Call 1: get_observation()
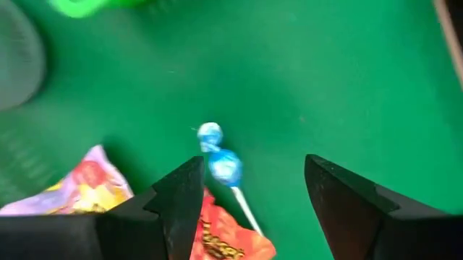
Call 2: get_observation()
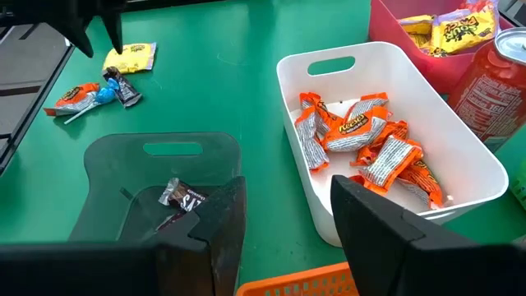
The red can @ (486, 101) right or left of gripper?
Right.
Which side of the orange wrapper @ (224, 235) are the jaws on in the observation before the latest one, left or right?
Right.
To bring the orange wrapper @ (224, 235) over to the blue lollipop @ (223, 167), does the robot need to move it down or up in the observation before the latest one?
Up.
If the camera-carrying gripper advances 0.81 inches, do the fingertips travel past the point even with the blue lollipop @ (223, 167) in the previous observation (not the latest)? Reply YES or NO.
NO.
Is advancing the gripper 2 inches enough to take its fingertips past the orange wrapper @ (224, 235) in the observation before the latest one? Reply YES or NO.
YES.
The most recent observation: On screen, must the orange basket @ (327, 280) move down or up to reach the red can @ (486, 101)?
Up.
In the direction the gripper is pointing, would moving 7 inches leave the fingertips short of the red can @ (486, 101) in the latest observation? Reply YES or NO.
NO.
